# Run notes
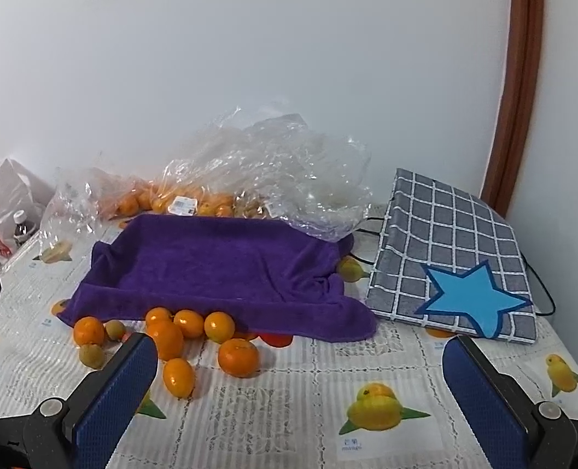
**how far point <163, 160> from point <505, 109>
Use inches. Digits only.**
28.8

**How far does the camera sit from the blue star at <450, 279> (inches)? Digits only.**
17.1

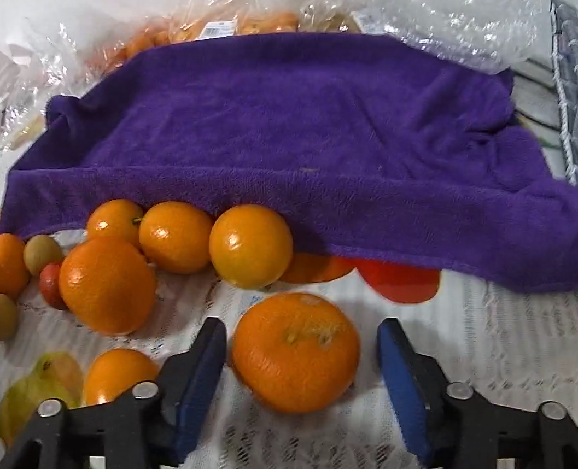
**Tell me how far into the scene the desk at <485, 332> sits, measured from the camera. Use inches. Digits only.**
4.6

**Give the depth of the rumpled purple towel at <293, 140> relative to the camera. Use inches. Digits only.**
8.0

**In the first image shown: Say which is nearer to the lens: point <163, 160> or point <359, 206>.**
point <359, 206>

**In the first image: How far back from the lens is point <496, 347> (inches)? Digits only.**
13.5

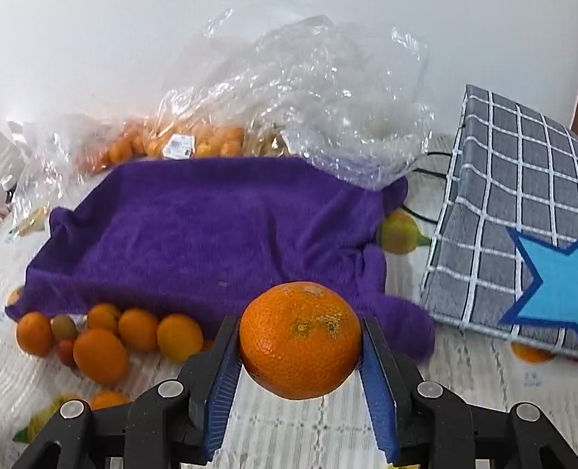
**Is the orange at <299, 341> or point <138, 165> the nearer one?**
orange at <299, 341>

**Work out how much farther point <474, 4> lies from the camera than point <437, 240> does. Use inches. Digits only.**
2.6

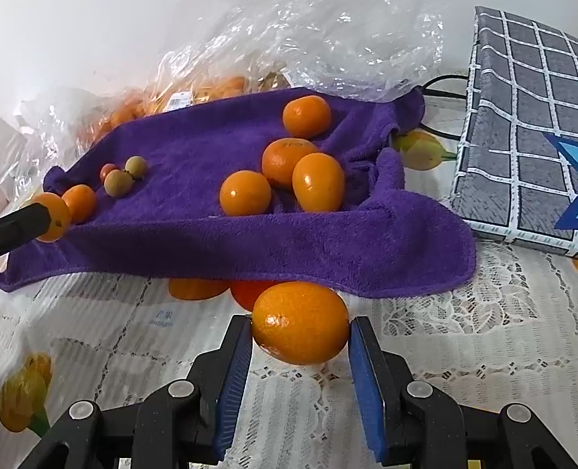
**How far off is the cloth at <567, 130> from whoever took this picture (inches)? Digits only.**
7.5

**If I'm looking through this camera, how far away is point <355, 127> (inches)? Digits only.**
10.5

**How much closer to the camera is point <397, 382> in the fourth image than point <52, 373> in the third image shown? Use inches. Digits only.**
5.4

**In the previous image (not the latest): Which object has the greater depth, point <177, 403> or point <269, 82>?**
point <269, 82>

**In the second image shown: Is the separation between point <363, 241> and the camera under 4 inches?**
no

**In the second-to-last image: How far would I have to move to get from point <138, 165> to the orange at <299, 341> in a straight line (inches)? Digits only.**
15.4

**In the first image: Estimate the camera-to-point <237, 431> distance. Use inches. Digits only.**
10.2

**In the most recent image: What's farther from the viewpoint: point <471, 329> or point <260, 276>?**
point <260, 276>

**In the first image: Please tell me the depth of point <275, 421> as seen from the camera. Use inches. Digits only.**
10.7

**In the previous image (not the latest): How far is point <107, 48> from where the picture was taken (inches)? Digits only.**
18.4

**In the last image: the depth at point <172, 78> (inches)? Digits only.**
17.5

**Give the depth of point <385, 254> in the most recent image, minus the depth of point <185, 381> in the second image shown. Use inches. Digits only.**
2.9

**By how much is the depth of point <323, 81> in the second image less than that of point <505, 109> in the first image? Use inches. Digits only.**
12.1

